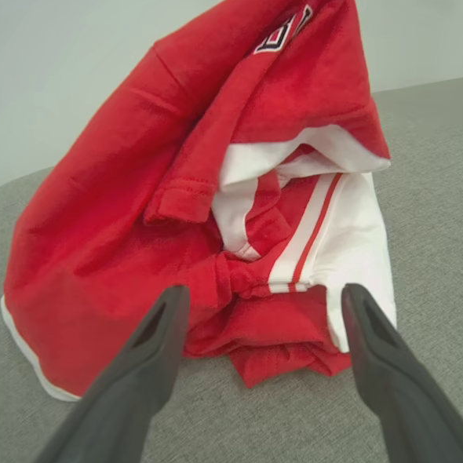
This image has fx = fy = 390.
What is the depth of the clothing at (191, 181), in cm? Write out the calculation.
Actual size ≈ 13.6 cm
Edges: (180, 29), (204, 355)
Size in the image = √((204 − 180)² + (355 − 29)²) = 327 px
Depth = focal length × actual size ÷ size in the image = 390 × 13.6 ÷ 327 = 16.2 cm
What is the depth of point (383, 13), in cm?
59.5
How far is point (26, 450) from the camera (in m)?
0.174
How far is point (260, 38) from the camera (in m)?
0.149
